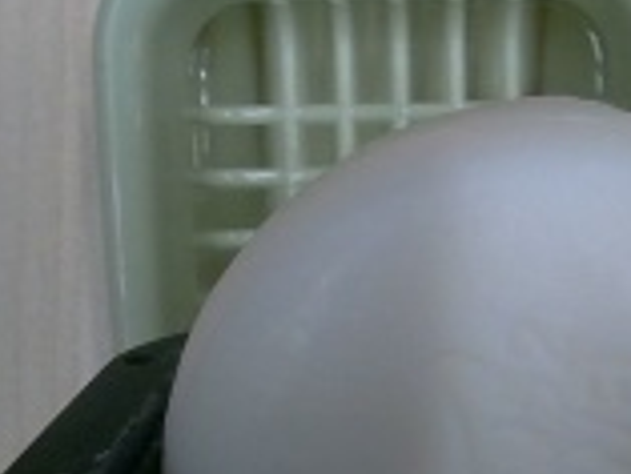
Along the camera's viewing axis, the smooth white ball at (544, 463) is 6 cm out.
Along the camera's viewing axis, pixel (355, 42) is 13 cm out.
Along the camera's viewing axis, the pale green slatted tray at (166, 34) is 13 cm out.
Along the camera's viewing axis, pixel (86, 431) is 8 cm out.
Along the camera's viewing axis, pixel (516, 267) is 6 cm out.
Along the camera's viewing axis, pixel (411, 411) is 6 cm out.
